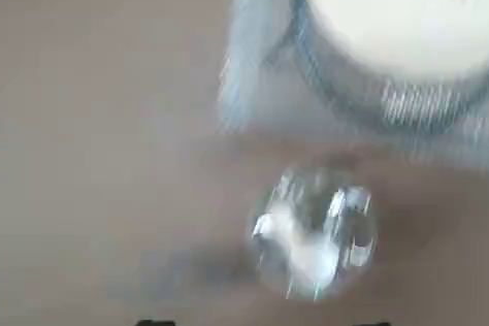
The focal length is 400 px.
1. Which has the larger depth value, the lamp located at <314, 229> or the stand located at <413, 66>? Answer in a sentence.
From the camera's viewpoint, the farther of the lamp located at <314, 229> and the stand located at <413, 66> is the lamp.
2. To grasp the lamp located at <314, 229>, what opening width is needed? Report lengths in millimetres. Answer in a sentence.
A grasp on the lamp located at <314, 229> requires a jaw opening of about 88 millimeters.
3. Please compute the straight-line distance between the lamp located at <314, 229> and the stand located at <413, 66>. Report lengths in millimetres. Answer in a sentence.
Taking depth into account, the lamp located at <314, 229> and the stand located at <413, 66> are 161 millimeters apart.
